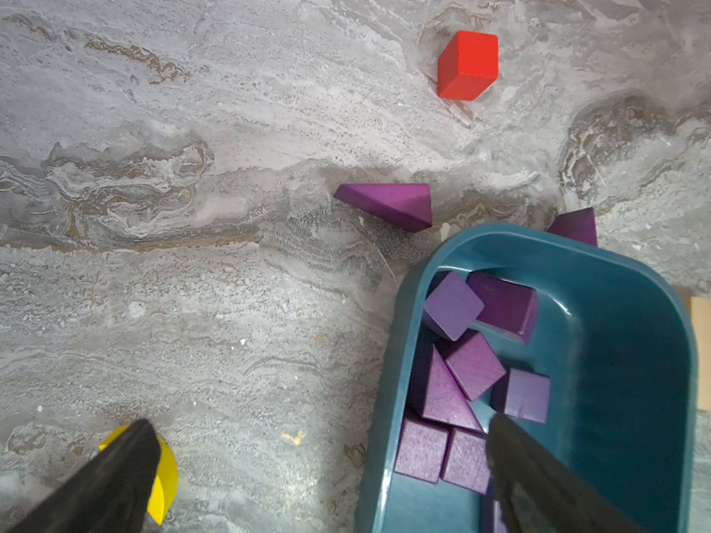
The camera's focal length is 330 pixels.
Lateral offset direction of the small purple brick at (453, 307) relative to the TCP: left or right? Reply in plain English.
The side of the gripper that the small purple brick at (453, 307) is on is the right.
find the forward offset of the small purple brick at (453, 307) from the fingertips along the approach axis
Report lengths in millimeters. Reply in plain English.
In the gripper's forward direction, the gap from the tips to the small purple brick at (453, 307) measures 101 millimetres.
Gripper needs to go left or right to reach the red cube at (470, 55)? Reply in plain English.
Aligning the TCP with the red cube at (470, 55) requires a shift to the right.
What is the vertical displacement of the red cube at (470, 55) from the gripper axis in the end effector's frame, in millimeters? Reply in plain English.
In the eye-in-hand camera, the up/down gap between the gripper's aim and the red cube at (470, 55) is 92 millimetres up.
